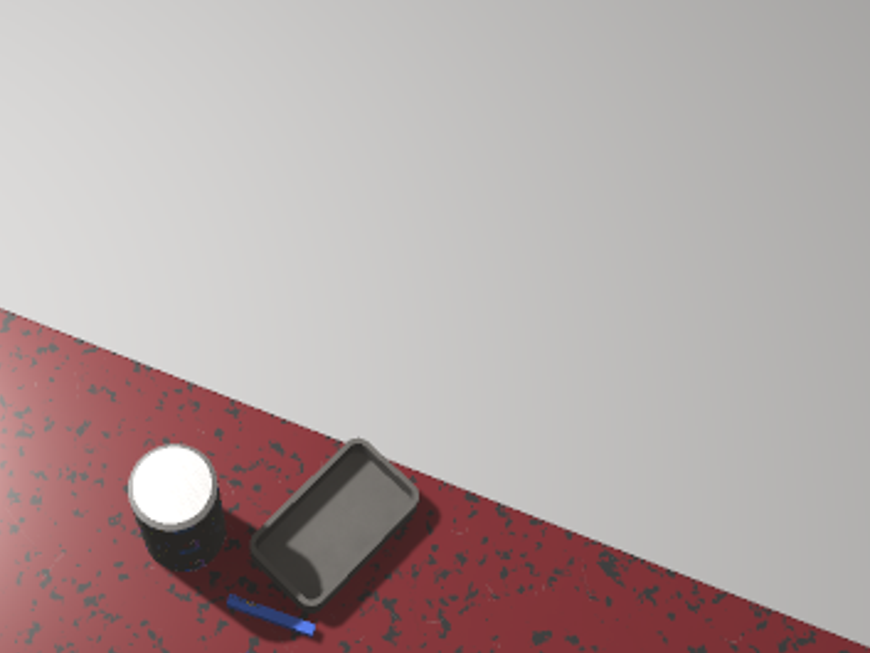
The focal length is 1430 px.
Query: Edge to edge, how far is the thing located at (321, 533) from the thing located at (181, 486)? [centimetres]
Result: ~2.2 centimetres.
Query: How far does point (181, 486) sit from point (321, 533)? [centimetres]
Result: ~15.7 centimetres.
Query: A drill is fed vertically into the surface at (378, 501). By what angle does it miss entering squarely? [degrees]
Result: ~0 degrees.
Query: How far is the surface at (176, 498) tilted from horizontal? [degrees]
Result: ~0 degrees.
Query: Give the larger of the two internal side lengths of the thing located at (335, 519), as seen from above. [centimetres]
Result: ~12.1 centimetres.
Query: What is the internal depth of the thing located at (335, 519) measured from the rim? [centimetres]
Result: ~2.1 centimetres.
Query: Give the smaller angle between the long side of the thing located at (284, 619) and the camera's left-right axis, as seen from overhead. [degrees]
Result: ~18 degrees.
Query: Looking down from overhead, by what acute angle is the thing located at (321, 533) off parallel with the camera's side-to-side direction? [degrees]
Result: ~48 degrees.
